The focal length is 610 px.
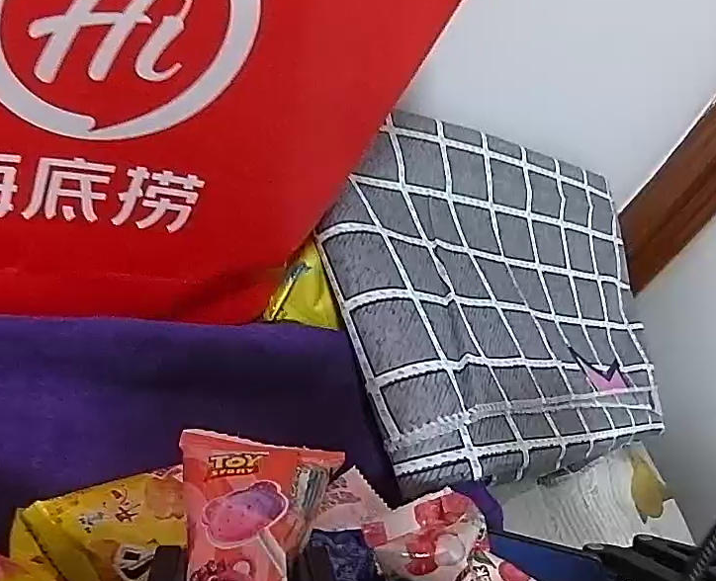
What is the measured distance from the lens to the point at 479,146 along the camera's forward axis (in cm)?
41.8

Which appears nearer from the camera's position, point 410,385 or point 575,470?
point 410,385

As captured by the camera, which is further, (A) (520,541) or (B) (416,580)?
(A) (520,541)

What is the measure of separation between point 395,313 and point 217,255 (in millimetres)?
90

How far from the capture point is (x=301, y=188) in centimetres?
23.7

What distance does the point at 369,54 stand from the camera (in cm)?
20.2

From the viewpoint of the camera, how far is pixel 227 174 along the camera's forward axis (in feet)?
0.703

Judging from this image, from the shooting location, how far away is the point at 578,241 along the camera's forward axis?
18.79 inches

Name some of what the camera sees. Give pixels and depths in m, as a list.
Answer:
- red bag (92, 20): 0.148 m

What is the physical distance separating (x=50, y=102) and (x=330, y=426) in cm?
19.0

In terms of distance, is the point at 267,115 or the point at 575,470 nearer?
the point at 267,115

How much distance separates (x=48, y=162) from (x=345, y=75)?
103 millimetres

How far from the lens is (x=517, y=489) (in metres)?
0.348

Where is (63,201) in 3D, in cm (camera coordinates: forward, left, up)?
(19.0, 9.8, 3.4)

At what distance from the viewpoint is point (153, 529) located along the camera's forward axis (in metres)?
0.169

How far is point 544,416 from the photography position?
0.326 m

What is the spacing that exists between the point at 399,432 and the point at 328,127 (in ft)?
0.435

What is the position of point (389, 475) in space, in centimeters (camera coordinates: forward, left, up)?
(27.5, -1.6, -8.5)
